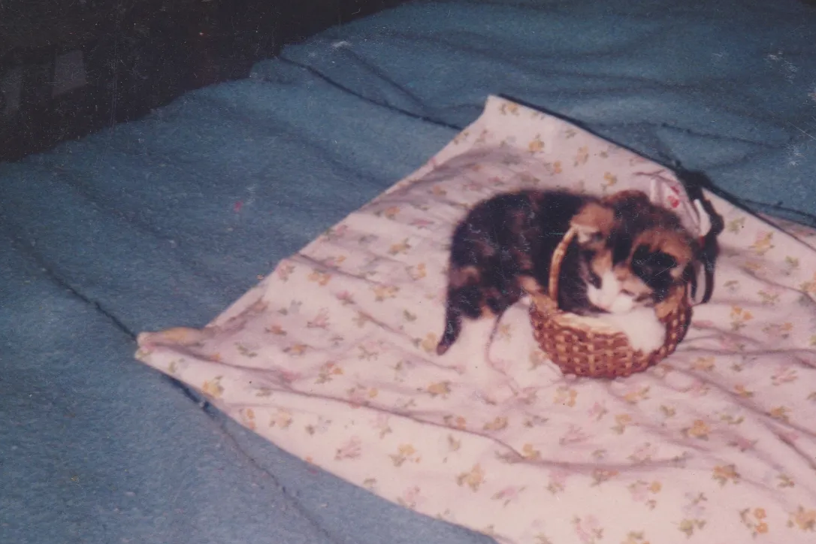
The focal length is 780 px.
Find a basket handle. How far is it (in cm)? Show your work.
Pixel: (557, 264)
Edges: (550, 300), (571, 228)
Size in the image = sqrt((571 - 550)**2 + (300 - 228)**2) = 75 px
Physical size ~ 6.0 cm
Distance = focal length * physical size / size in the image = 780 * 6.0 / 75 = 62.4 cm
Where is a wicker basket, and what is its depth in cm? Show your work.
Pixel: (595, 340)
Edges: (530, 321), (676, 344)
Size in the image = sqrt((676 - 530)**2 + (344 - 321)**2) = 148 px
Physical size ~ 12.0 cm
Distance = focal length * physical size / size in the image = 780 * 12.0 / 148 = 63.2 cm
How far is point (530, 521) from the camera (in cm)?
58.7
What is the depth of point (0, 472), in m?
0.610
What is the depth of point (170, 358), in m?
0.690
